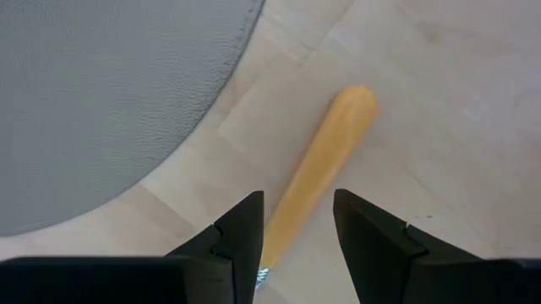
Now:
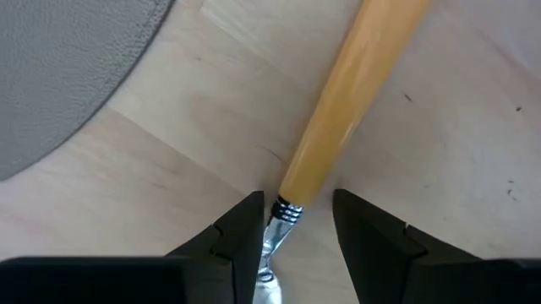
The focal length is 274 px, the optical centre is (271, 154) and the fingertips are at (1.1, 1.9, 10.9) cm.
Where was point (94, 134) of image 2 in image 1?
[125, 202]
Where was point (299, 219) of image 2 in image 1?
[267, 277]
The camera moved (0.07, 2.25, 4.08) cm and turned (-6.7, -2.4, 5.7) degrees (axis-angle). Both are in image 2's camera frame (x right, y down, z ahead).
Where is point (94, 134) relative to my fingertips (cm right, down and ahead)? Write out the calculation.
Same point in image 1: (125, 202)
Lens distortion: small
Without the rotation = (125, 202) rotated by (6.7, 2.4, -5.7) degrees = (145, 182)
Disparity in x = 145 - 94 = 51 px
Pixels from centre = 145 - 271 = -126 px
Depth = (focal length × move right - pixels from centre × move ahead) / disparity = (274 × 0.07 - (-126) × 4.08) / 51 = (19.18 - (-514.08)) / 51 = 533.26 / 51 = 10.5 cm
Right of the camera = (x - centre x) × depth / focal length = (94 - 271) × 10.5 / 274 = -6.8 cm
Down from the camera = (y - centre y) × depth / focal length = (134 - 154) × 10.5 / 274 = -0.8 cm
From the fingertips = (right, down, depth) - fingertips = (-6.8, -0.8, 10.5) - (1.1, 1.9, 10.9) = (-7.9, -2.7, -0.4) cm
Would the fingertips close on that exact spot? no
